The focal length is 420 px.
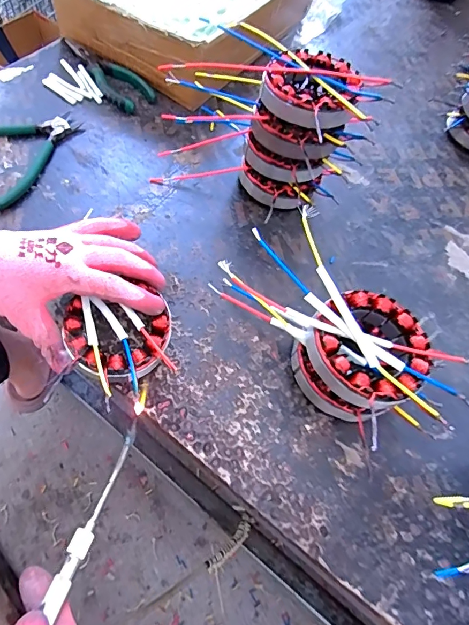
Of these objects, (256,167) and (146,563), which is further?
(146,563)

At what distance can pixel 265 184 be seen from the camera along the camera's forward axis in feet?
1.42

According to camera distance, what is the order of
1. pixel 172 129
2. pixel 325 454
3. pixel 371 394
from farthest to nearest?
pixel 172 129 > pixel 325 454 > pixel 371 394

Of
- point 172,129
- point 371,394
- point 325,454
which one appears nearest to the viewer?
point 371,394

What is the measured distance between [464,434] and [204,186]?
32.9 centimetres

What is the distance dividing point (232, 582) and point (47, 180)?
2.398 ft

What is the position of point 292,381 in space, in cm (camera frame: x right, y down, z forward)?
(4.6, 5.6, 37.5)

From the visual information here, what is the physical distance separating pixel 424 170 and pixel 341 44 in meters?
0.26

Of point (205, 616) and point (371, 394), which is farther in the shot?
point (205, 616)

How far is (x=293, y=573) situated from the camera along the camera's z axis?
677mm

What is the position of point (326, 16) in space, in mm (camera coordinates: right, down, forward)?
(143, -465, 633)

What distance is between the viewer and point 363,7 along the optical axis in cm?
67.3

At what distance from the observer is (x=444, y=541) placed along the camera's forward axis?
0.35m

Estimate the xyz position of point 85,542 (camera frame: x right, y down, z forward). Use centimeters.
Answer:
(-9.5, 14.3, 27.4)

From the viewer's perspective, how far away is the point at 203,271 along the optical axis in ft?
1.33

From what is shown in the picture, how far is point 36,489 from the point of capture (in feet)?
2.58

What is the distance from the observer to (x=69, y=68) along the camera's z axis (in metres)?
0.48

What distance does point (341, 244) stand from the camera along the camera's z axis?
45.1 centimetres

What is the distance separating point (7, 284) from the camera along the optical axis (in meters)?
0.28

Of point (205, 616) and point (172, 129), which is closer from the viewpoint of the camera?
point (172, 129)

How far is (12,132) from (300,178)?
322mm

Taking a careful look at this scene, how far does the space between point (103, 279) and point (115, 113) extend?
276 mm

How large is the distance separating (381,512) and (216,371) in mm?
156
